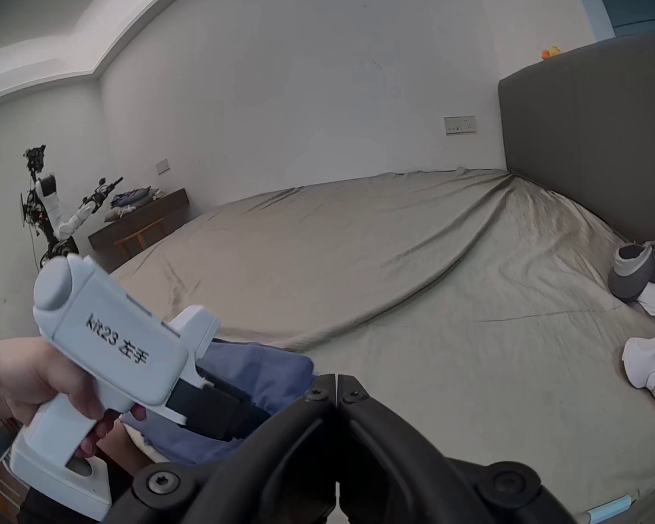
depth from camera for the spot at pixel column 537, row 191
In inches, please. roughly 27.1 inches
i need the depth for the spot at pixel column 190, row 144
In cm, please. roughly 158.7 centimeters
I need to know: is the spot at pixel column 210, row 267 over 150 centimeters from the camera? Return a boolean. false
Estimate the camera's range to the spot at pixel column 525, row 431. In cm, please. roughly 15.3 centimeters
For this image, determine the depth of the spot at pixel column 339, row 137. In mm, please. roughly 1338 millimeters
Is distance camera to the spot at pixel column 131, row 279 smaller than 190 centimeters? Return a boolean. true
